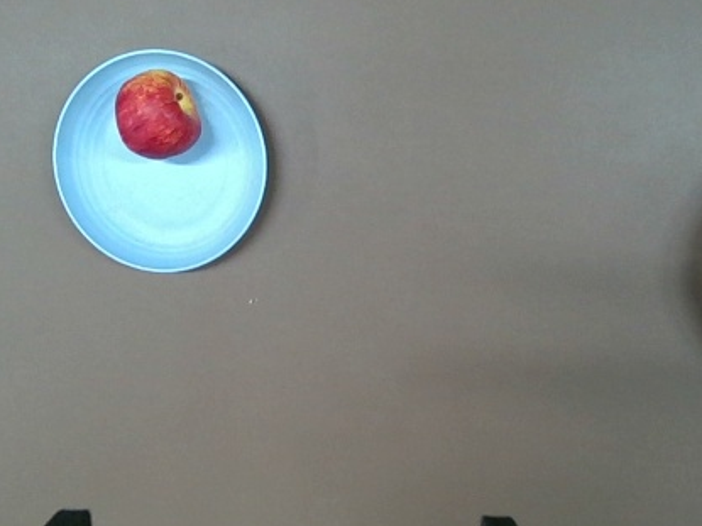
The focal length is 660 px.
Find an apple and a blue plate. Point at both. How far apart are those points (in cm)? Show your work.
Apple: pixel (159, 115), depth ≈ 50.9 cm
Blue plate: pixel (163, 203), depth ≈ 62.1 cm
Difference in the image plane ≈ 5.7 cm
Depth difference = 62.1 - 50.9 = 11.2 cm
Straight-line distance = sqrt(difference in the image plane^2 + depth difference^2) = sqrt(5.7^2 + 11.2^2) = 12.6 cm
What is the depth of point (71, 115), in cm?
59.9
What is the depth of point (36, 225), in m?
0.64
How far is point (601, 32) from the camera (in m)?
0.57
